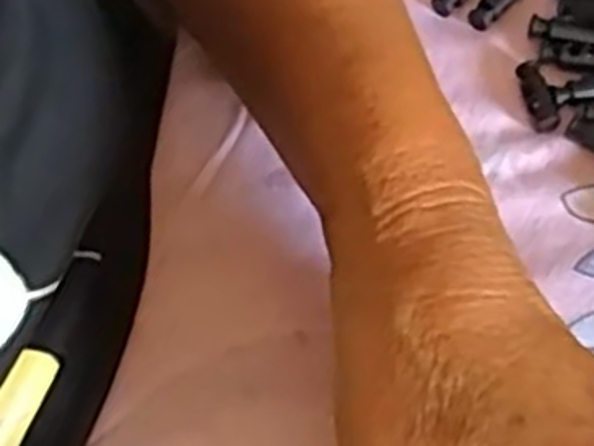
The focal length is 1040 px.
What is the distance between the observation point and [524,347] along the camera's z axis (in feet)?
0.74

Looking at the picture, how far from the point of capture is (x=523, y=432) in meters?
0.21

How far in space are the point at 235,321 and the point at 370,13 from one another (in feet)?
0.34

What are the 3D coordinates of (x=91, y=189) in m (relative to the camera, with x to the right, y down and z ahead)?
(-0.056, -0.009, 0.289)

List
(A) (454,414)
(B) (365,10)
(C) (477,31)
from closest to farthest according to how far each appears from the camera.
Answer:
(A) (454,414), (B) (365,10), (C) (477,31)

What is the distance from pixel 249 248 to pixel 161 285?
0.03 m

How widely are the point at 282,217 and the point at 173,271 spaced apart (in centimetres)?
3.9

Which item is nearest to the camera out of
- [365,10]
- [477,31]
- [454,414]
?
[454,414]

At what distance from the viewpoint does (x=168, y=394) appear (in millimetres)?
311

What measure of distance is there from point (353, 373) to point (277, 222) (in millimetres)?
107

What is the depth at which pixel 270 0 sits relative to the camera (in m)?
0.28

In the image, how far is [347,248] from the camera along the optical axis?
246 millimetres

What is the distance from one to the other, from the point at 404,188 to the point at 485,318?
0.04 meters

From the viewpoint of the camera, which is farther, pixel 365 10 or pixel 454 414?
pixel 365 10

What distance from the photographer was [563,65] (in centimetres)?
35.0

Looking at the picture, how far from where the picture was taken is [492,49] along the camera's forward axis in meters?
0.36

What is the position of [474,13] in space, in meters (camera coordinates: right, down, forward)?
(0.063, -0.074, 0.363)

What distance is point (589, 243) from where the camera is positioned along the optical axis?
32.6 cm

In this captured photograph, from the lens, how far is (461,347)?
0.23 meters

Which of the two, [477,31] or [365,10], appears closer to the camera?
[365,10]

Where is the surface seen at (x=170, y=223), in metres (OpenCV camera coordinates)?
(-0.040, 0.000, 0.337)

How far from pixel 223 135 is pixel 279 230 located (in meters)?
0.04
